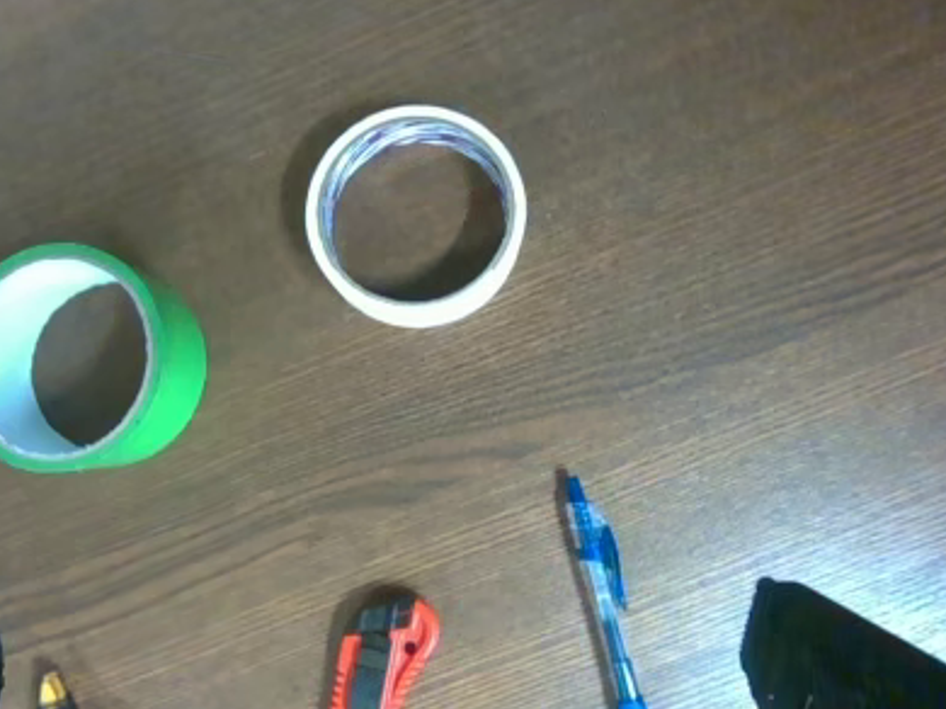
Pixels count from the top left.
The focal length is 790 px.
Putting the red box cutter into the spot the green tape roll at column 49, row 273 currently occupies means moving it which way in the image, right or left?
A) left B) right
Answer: A
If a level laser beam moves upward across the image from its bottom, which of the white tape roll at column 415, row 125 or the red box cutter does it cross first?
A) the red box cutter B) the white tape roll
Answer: A
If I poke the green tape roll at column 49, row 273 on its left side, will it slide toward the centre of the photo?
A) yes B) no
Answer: A
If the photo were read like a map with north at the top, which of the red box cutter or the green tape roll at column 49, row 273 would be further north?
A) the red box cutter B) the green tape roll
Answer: B
